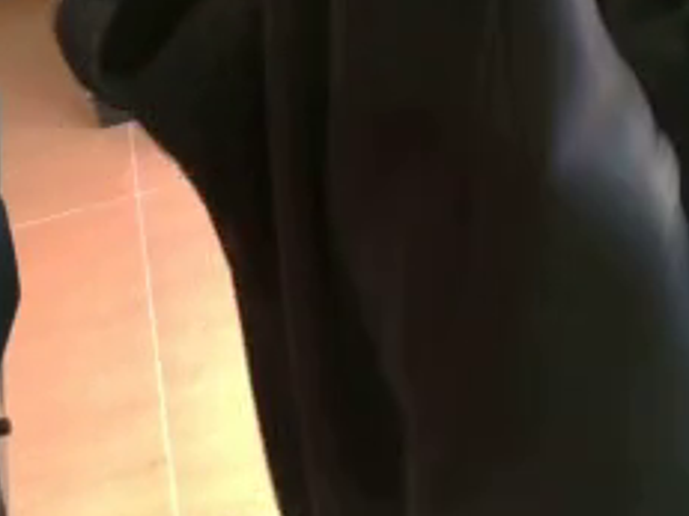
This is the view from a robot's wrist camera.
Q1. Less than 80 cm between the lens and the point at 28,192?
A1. No.

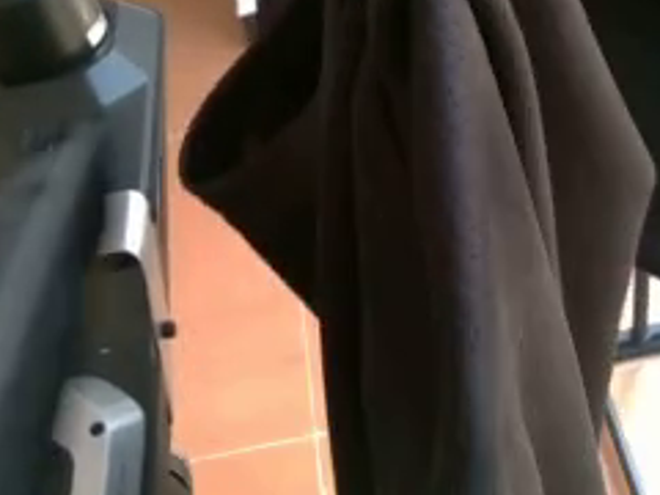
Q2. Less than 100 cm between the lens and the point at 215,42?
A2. No.

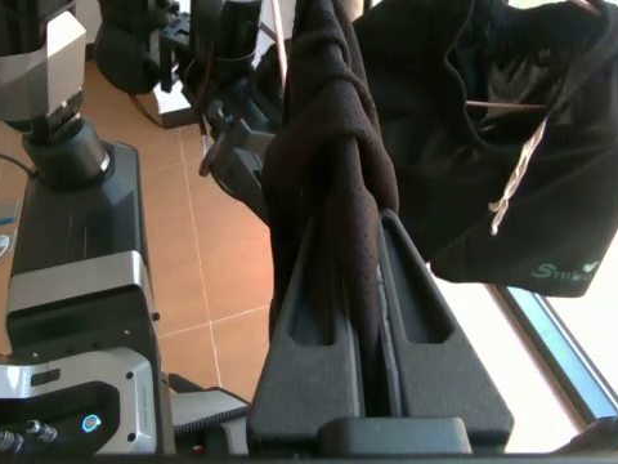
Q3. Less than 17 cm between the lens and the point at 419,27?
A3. No.

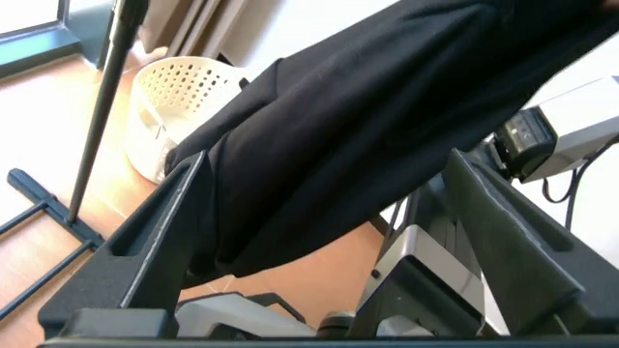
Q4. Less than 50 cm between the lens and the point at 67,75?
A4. No.

